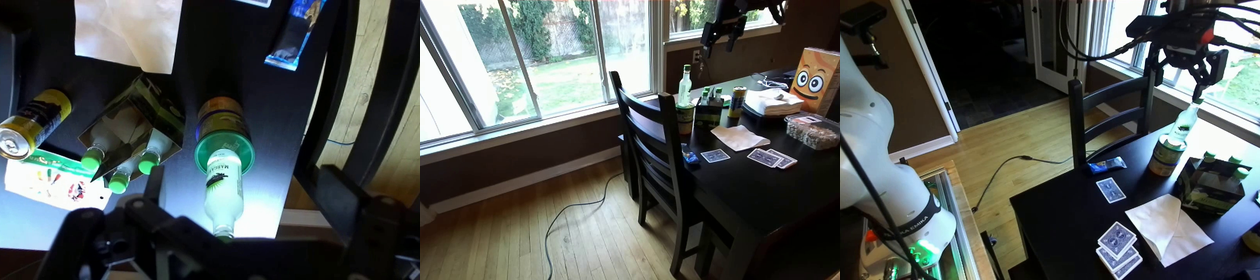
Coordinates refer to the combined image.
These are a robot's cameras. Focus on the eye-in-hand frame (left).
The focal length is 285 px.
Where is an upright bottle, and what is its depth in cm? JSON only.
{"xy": [223, 187], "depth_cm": 33.4}
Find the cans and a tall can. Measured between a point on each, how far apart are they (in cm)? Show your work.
Cans: pixel (221, 116), depth ≈ 42.9 cm
Tall can: pixel (32, 124), depth ≈ 41.6 cm
Offset in the image plane ≈ 27.8 cm
Depth offset = 42.9 − 41.6 = 1.3 cm
Total distance = √(offset in the image plane² + depth offset²) = √(27.8² + 1.3²) = 27.8 cm
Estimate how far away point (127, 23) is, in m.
0.438
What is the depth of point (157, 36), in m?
0.446
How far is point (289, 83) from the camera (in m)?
0.483
